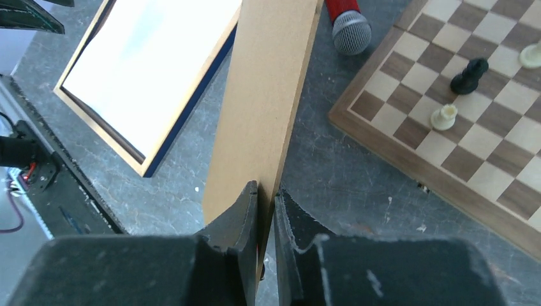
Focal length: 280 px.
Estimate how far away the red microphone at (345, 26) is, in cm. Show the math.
True span ≈ 4.4 cm
Opposite edges: (332, 29), (368, 21)
Span in the image = sqrt((368 - 332)^2 + (29 - 21)^2) = 37 px
Depth = focal length * true span / span in the image = 280 * 4.4 / 37 = 33.3 cm
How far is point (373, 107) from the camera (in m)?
0.343
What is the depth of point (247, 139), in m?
0.172
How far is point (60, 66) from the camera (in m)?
0.631
